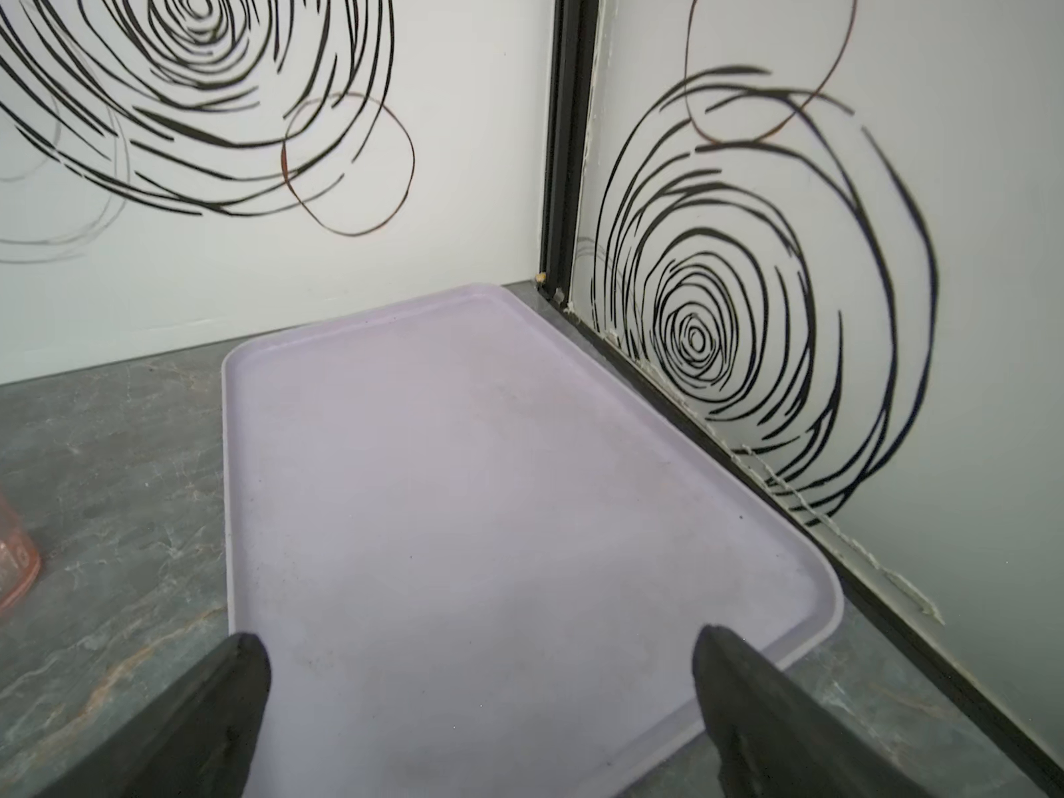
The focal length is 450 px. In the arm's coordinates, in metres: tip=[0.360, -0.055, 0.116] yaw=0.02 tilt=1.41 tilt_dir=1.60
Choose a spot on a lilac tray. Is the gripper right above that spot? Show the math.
Lilac tray: pixel (490, 544)
Going straight down, the gripper lands: below the picture
Error right in the picture ≈ 0.002 m
Error up in the picture ≈ 0.109 m
Picture right, in the arm's axes = (cos(yaw), sin(yaw)) = (cos(0.02), sin(0.02)) = (1.000, 0.020)
Picture up, in the arm's axes = (-sin(yaw), cos(yaw)) = (-0.020, 1.000)
Move = error right * picture right + error up * picture up = 0.002 * (1.000, 0.020) + 0.109 * (-0.020, 1.000) = (0.000, 0.109) m
New position = tip + move = (0.360, -0.055) + (0.000, 0.109) = (0.360, 0.054) m
Length of the move = sqrt(0.000^2 + 0.109^2) = 0.109 m
Lined up (within 0.02 m)? 0.109 >= 0.02, so no
